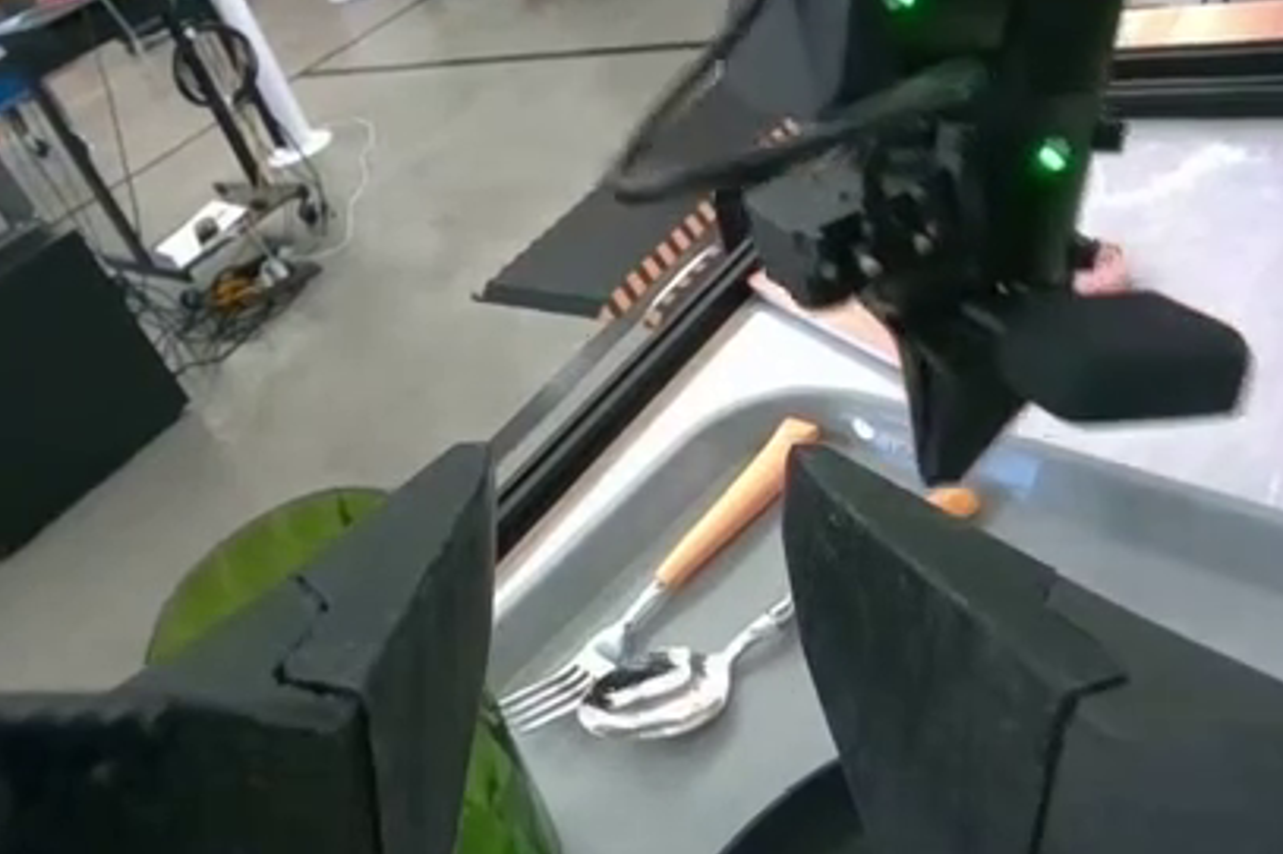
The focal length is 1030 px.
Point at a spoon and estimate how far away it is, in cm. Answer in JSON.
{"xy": [660, 694], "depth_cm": 42.0}
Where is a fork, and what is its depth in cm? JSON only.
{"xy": [534, 704], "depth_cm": 43.8}
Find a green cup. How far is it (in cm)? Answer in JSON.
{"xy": [212, 587], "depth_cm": 31.4}
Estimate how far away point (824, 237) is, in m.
0.318
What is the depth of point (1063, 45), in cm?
30.4
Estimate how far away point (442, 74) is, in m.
4.464
